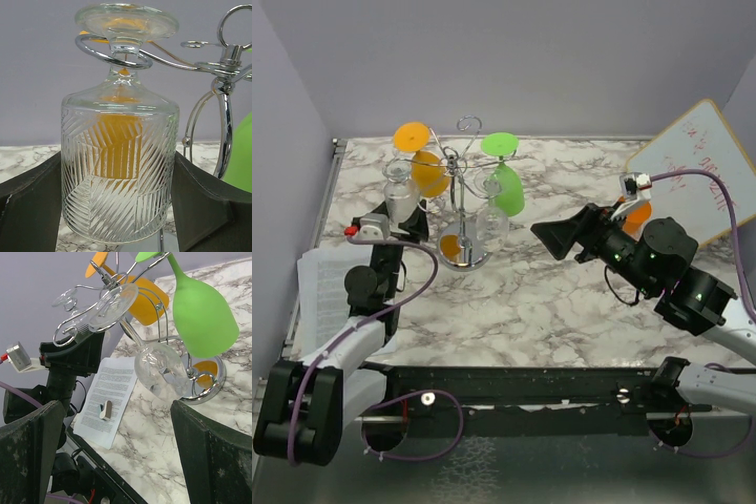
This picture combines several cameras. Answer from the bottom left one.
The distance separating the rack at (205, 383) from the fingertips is 0.384m.
